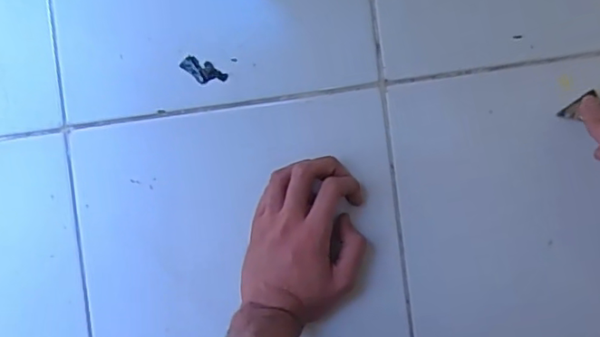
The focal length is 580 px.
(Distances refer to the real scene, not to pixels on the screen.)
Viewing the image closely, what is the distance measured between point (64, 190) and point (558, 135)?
1.460ft

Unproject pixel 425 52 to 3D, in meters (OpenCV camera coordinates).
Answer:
(0.107, -0.099, 0.495)

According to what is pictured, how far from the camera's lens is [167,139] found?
53.4cm

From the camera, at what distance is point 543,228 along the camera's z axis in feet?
1.596

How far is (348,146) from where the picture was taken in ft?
1.676

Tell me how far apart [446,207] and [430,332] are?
0.108 m

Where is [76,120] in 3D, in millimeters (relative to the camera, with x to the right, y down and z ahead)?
(-211, -45, 549)

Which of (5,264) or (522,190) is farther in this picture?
(5,264)

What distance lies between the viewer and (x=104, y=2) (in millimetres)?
539

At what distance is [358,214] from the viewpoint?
1.655ft

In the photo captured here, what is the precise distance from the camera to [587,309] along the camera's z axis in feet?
1.584

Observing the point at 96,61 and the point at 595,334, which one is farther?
the point at 96,61

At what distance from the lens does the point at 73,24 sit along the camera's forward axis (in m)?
0.544

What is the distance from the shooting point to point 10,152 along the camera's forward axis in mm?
552

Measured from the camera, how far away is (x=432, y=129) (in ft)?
1.634

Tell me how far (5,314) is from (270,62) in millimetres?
356

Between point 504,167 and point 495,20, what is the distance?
0.123m

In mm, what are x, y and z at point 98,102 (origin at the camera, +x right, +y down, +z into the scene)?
(-189, -62, 544)

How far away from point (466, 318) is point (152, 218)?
0.295 meters

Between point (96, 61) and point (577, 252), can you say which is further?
point (96, 61)

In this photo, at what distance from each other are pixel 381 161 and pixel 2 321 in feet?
1.306
